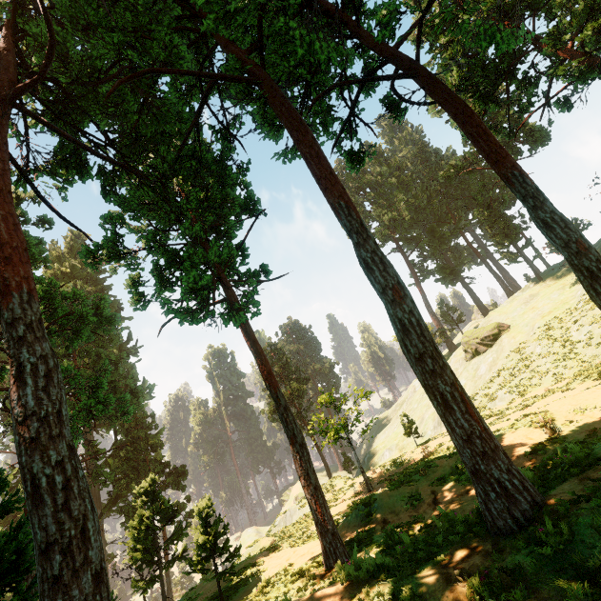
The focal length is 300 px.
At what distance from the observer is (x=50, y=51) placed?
7947 mm

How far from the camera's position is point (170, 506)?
24137mm

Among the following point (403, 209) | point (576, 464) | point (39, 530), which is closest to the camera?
point (39, 530)

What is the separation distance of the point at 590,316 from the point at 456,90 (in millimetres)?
21345

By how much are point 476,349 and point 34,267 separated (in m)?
46.1

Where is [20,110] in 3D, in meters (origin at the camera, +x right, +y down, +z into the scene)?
(-8.07, -5.50, 8.79)

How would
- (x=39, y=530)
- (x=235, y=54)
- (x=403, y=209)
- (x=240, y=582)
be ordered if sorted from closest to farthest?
(x=39, y=530) < (x=235, y=54) < (x=240, y=582) < (x=403, y=209)

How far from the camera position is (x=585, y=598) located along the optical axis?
3.85m

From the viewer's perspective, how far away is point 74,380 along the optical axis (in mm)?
19400

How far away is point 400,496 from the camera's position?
12291mm

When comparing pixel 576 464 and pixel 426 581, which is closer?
pixel 426 581

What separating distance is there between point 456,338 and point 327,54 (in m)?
78.8

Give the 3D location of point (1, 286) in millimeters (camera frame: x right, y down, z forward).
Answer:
(-5471, -266, 5589)

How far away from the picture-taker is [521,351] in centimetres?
3089

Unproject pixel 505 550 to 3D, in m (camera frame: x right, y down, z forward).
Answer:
(3.44, 4.20, 5.11)

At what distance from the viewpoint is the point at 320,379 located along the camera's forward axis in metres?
71.8

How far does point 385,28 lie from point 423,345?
1327cm

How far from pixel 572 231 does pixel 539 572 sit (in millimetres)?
6561

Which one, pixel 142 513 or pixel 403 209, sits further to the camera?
pixel 403 209

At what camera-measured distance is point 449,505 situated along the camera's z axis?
1007 centimetres

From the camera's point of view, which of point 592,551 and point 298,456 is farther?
point 298,456

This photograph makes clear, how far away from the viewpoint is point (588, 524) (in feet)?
15.4

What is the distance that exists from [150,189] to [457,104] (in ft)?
40.2
